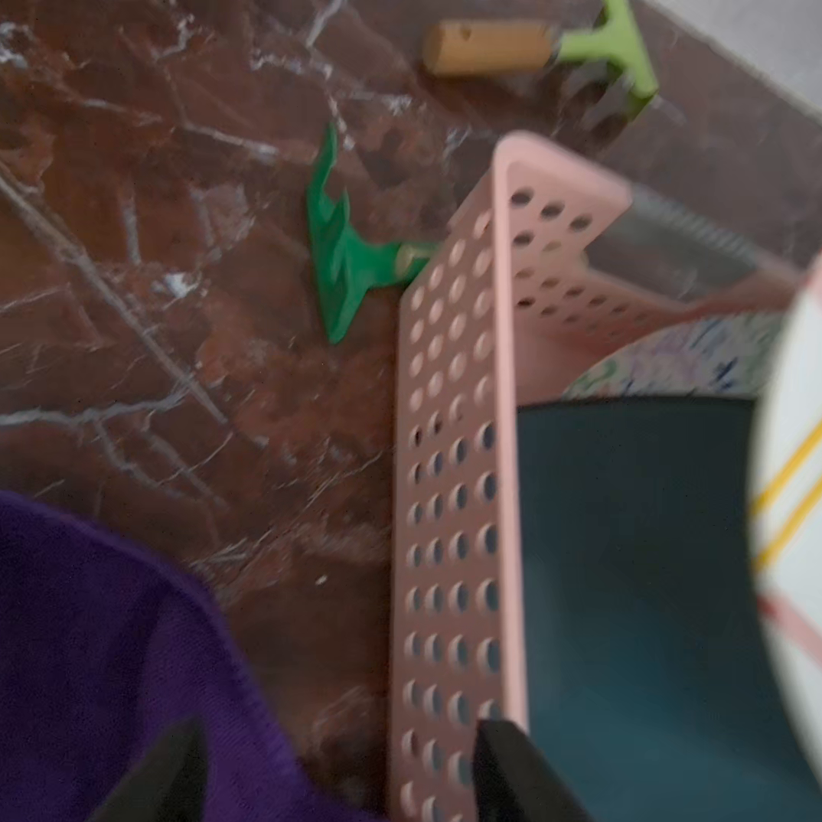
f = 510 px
Prompt: How far does the purple cloth @ (88, 636) sit to either side of the jaws?
A. right: 7.7 centimeters B. left: 7.7 centimeters
Response: B

Prompt: Estimate how much forward motion is left before the fingertips draw level with the purple cloth @ (88, 636).
A. 5.6 centimeters B. 9.5 centimeters C. 3.3 centimeters D. 1.9 centimeters
Response: A

